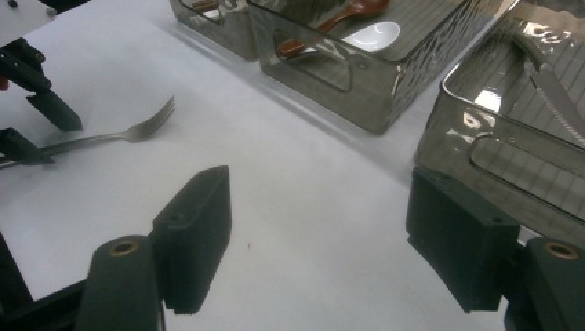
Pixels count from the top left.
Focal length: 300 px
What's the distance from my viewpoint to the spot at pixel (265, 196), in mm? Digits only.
236
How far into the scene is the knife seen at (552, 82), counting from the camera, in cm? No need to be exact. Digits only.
28
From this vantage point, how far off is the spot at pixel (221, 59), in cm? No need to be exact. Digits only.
34
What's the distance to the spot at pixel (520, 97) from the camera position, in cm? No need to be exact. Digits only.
27
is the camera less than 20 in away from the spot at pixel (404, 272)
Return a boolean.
True
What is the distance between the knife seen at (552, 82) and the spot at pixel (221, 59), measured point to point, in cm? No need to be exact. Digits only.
33
